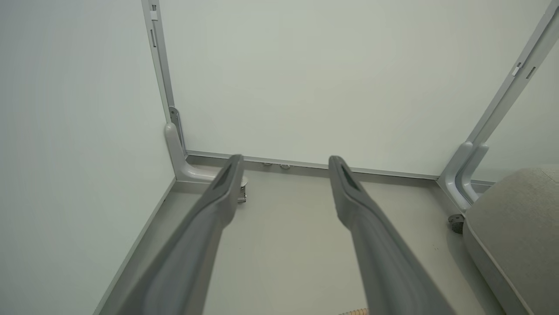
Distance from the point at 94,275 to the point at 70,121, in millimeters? Close to 263 mm.
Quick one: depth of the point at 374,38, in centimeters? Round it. Approximately 54 cm.
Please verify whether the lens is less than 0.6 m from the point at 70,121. yes
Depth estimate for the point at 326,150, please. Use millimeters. The depth is 752 mm.
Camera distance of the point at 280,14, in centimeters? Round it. It's about 51 cm away.
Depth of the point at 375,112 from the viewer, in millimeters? I'd estimate 661 mm.
